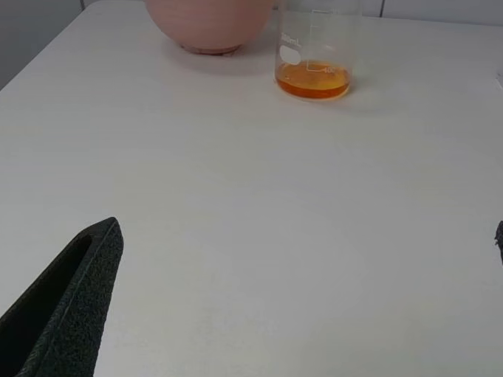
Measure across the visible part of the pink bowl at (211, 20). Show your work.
Actual size ≈ 11.7 cm
Edges: (152, 19), (267, 19)
Size in pixels = 267 - 152 = 115 px
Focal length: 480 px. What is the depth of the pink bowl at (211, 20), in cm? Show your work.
Distance from the camera = focal length × actual size / size in pixels = 480 × 11.7 / 115 = 48.8 cm
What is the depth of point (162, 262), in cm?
29.2
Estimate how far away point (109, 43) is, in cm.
52.6
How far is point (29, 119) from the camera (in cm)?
40.4
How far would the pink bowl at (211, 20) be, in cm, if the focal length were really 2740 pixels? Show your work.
Distance from the camera = focal length × actual size / size in pixels = 2740 × 11.7 / 115 = 278.8 cm
